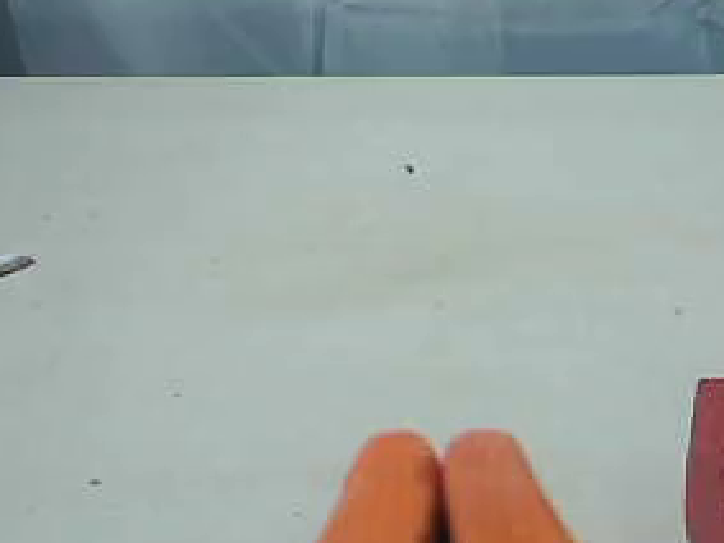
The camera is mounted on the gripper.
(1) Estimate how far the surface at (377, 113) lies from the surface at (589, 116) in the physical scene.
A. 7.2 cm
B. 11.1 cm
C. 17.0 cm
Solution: B
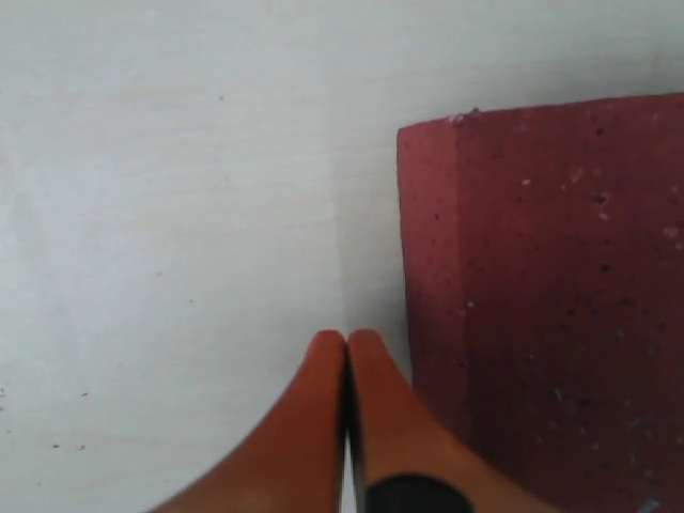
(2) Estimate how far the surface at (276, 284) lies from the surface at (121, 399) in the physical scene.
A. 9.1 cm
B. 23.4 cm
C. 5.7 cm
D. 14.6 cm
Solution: C
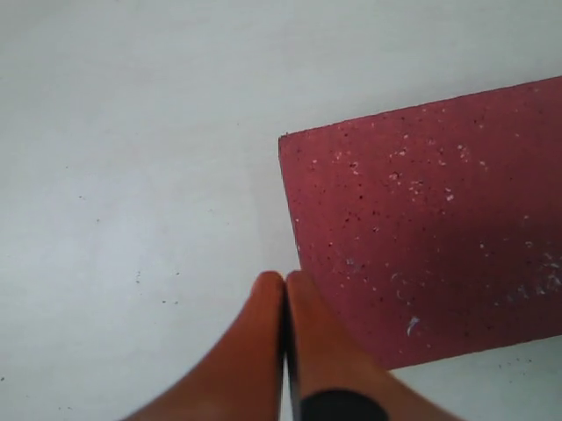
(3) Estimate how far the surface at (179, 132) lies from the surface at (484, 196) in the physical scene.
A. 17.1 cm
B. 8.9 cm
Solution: A
